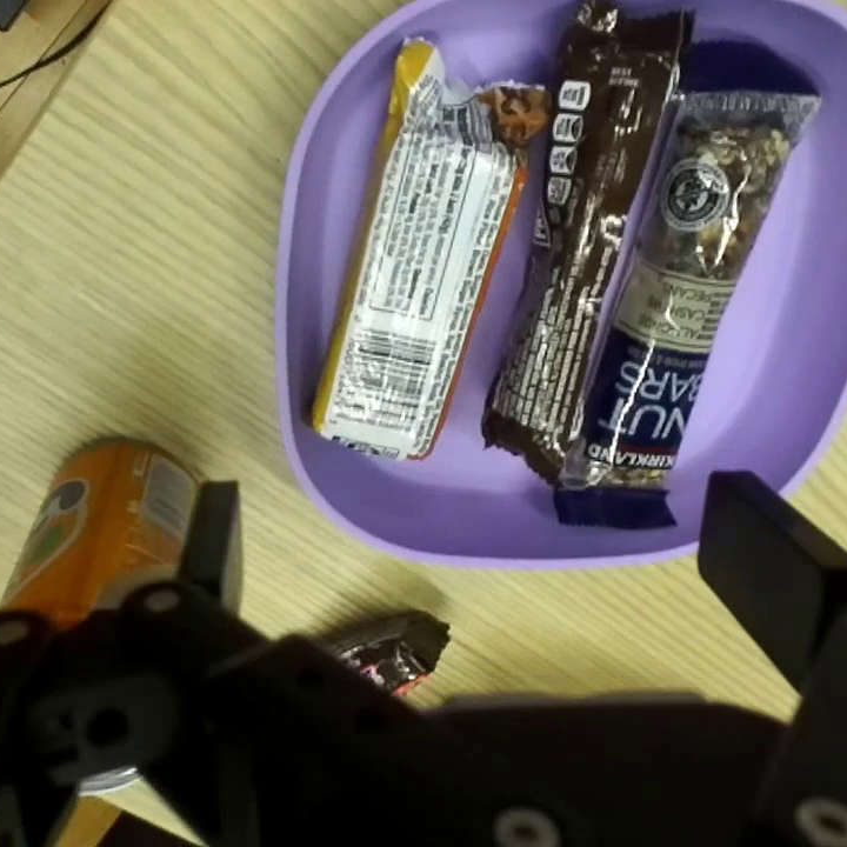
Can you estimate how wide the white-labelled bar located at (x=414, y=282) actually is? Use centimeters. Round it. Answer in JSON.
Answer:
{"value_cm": 4}
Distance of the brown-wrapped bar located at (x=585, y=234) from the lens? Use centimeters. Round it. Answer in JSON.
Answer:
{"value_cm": 24}
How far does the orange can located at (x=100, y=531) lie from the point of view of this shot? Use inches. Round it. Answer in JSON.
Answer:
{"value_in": 10}
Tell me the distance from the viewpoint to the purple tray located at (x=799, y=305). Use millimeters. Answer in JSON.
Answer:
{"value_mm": 284}
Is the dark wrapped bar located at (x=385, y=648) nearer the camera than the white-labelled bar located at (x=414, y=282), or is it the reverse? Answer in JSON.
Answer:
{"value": "white-labelled bar"}
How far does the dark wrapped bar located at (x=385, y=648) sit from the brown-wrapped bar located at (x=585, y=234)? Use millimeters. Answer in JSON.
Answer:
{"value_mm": 165}
